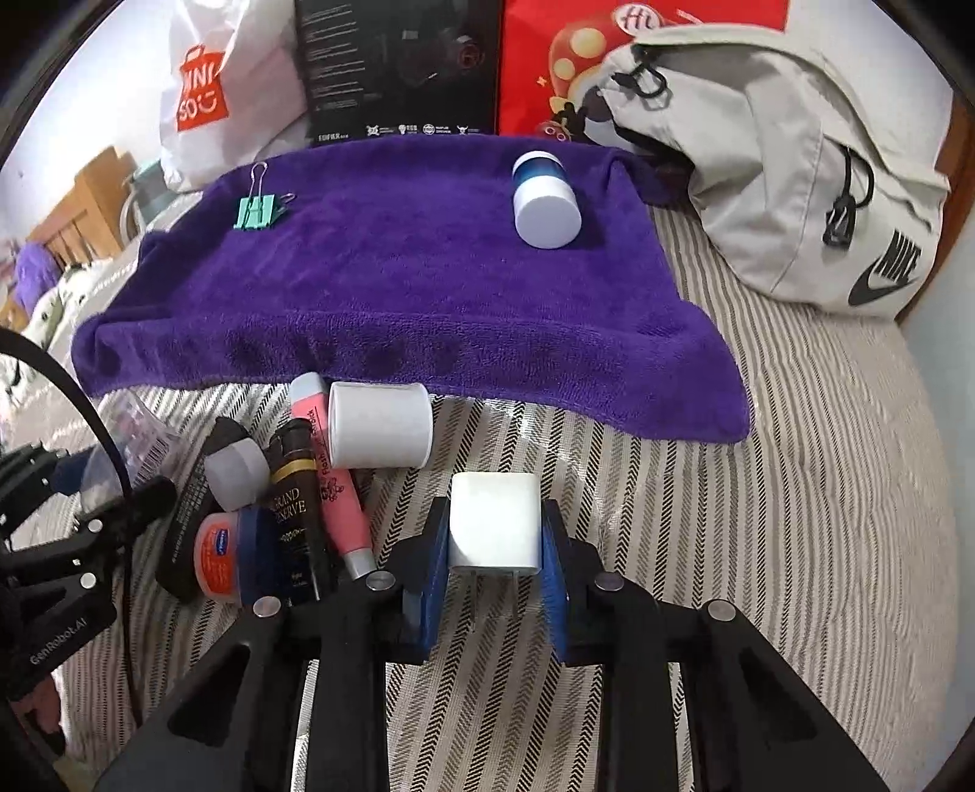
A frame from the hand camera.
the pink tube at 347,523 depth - 11.2cm
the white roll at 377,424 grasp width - 3.3cm
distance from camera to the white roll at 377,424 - 11.1cm
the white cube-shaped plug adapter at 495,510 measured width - 2.6cm
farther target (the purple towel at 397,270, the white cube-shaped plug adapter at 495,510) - The purple towel
